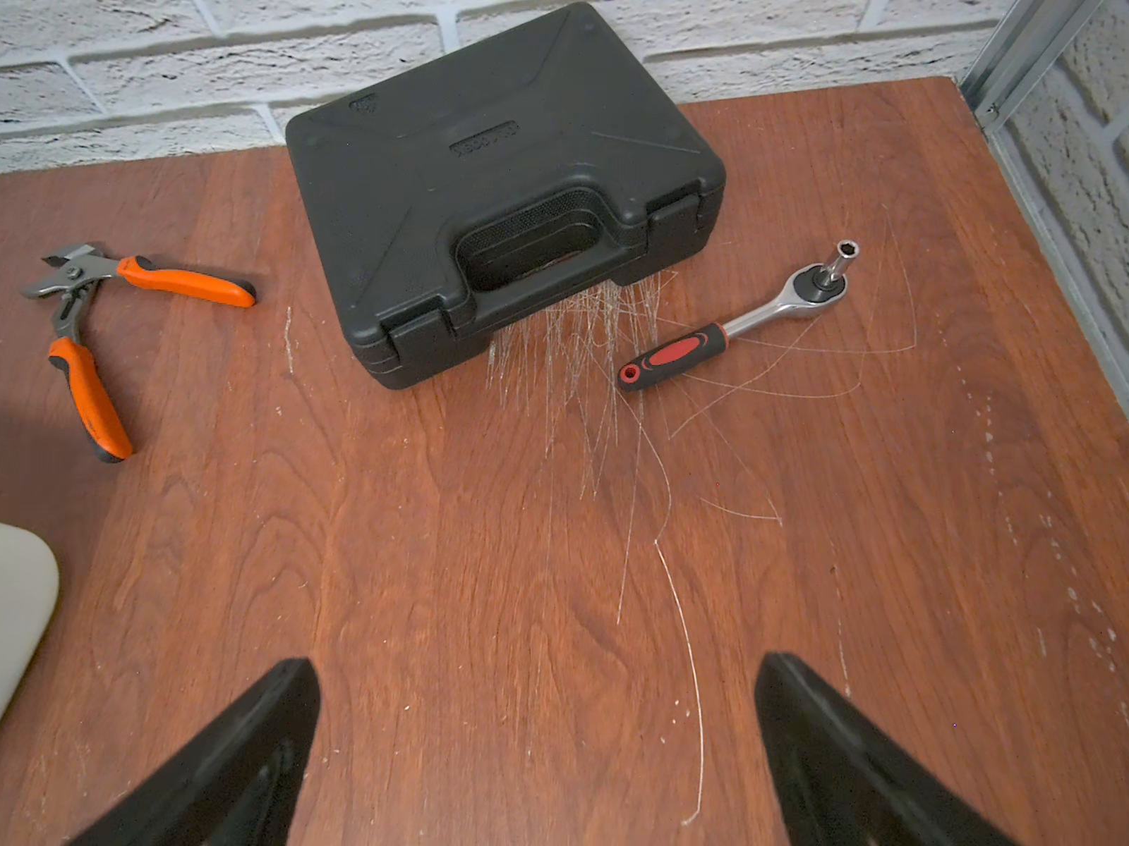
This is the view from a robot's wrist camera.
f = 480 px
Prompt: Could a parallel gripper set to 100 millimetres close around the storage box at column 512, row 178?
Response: No

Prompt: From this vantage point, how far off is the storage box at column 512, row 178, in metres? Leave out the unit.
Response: 0.282

